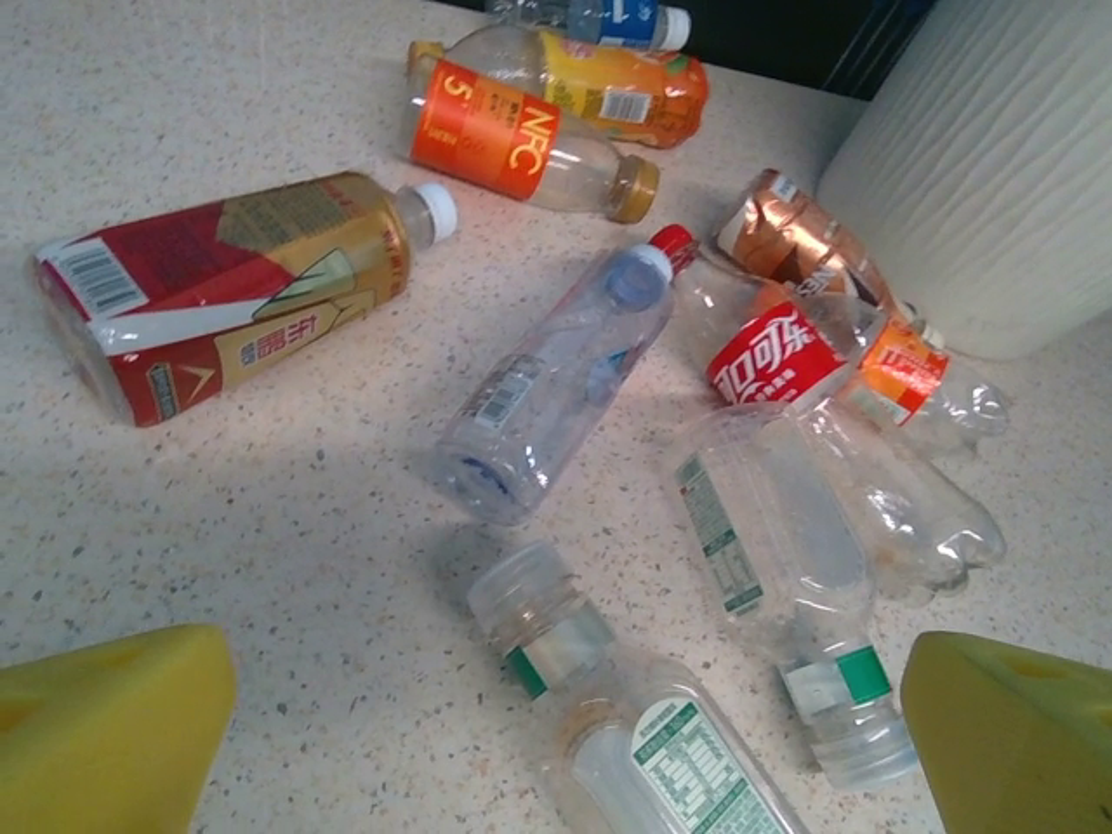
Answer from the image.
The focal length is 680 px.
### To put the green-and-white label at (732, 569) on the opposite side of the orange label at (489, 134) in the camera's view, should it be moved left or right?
Left.

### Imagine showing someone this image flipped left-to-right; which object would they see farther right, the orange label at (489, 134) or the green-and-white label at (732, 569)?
The orange label.

